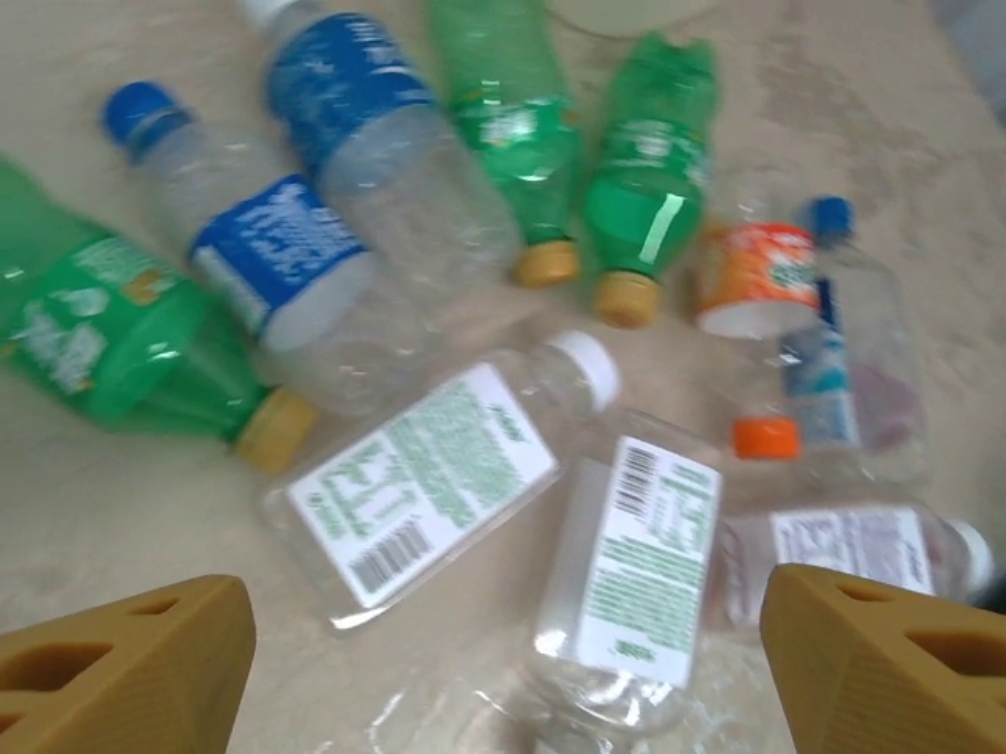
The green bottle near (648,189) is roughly 5.3 cm across.
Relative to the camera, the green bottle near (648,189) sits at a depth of 28.8 cm.
